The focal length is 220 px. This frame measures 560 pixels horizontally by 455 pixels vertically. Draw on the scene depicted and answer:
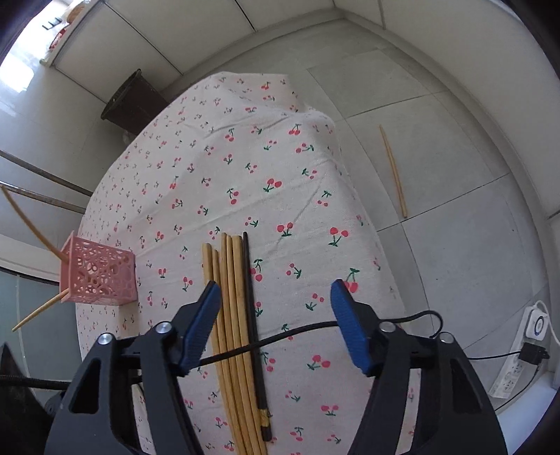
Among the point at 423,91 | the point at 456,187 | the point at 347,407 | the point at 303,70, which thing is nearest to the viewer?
the point at 347,407

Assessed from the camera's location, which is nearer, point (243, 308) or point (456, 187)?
point (243, 308)

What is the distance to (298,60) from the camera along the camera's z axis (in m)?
0.615

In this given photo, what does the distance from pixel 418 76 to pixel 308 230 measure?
0.672m

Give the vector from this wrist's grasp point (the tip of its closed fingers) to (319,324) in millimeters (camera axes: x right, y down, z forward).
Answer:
(30, 32, 17)

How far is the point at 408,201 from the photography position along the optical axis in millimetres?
377

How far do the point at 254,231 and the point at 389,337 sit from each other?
14.0 centimetres

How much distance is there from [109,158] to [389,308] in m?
1.085

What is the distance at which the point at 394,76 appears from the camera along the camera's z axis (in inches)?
17.78

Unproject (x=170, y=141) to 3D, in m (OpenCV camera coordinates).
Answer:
(-0.157, -0.134, 0.273)

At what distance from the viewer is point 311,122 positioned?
0.212 m

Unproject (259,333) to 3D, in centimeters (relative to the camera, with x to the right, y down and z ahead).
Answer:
(-1.3, 8.2, 16.1)

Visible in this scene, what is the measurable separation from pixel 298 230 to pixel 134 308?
24.0 cm

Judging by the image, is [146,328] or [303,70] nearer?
[146,328]

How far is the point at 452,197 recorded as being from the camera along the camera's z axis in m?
0.337

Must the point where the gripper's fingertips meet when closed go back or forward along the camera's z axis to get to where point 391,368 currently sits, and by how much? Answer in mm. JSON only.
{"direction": "back", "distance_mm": 76}

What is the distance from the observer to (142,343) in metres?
0.063

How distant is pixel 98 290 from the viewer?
0.181 metres

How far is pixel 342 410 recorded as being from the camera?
0.117 meters

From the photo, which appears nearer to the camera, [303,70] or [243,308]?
[243,308]

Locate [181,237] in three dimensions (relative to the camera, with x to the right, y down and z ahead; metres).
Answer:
(-0.103, 0.006, 0.219)

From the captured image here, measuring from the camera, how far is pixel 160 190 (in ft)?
0.804

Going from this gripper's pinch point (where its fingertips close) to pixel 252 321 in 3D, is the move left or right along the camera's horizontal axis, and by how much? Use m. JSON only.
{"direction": "left", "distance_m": 0.020}

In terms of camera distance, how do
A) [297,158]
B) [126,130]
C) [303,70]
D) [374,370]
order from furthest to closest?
[126,130] > [303,70] > [297,158] > [374,370]

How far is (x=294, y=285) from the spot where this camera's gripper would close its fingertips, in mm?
35

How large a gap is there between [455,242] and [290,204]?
0.372 metres

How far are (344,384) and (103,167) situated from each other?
1040mm
